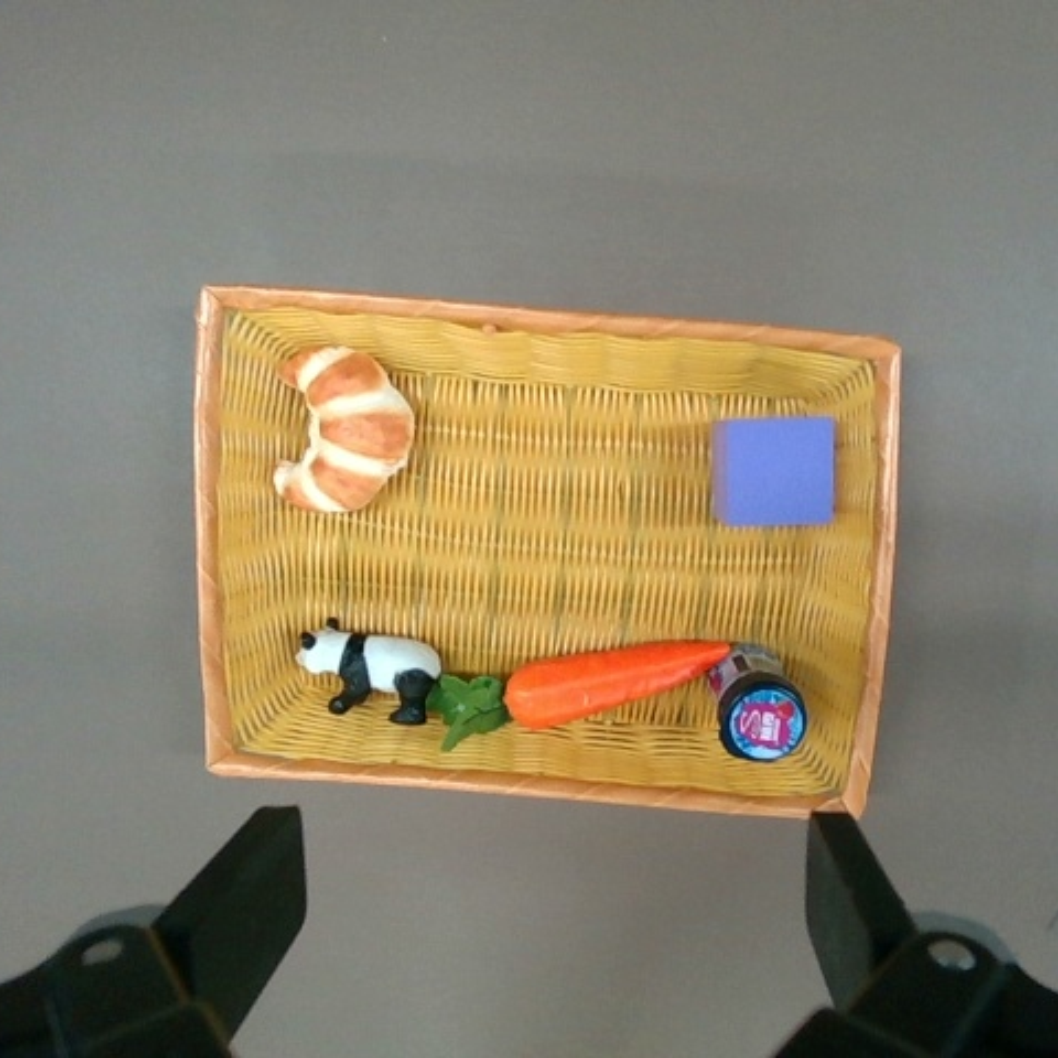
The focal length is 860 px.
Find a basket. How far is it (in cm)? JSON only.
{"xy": [545, 527], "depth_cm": 54.7}
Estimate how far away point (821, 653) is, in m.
0.541
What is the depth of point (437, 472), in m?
0.542
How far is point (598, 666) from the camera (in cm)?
53.4
